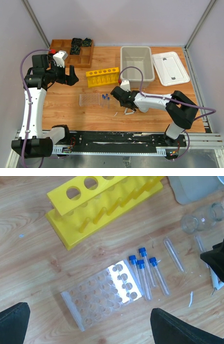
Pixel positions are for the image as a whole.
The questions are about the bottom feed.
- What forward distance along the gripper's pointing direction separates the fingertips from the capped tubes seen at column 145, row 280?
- Roughly 19.4 cm.
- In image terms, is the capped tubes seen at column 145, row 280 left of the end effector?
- No.
